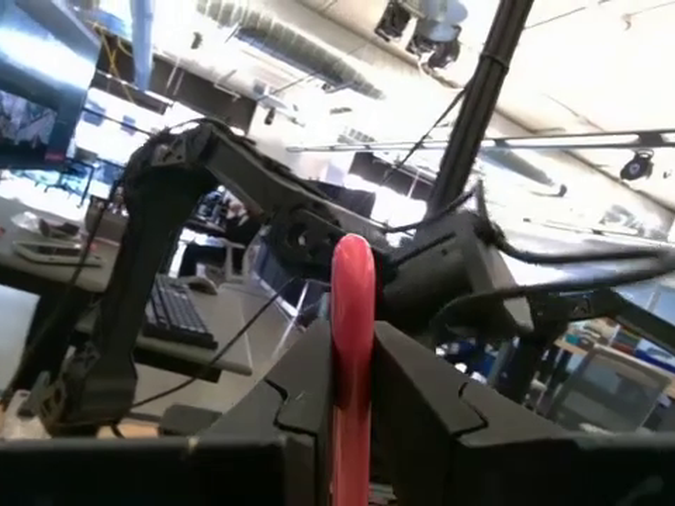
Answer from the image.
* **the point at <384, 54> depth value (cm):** 451.4
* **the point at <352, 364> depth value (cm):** 9.2
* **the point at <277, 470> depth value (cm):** 3.5
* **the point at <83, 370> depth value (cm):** 47.9
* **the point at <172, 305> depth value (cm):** 102.9
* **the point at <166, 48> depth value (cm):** 476.2
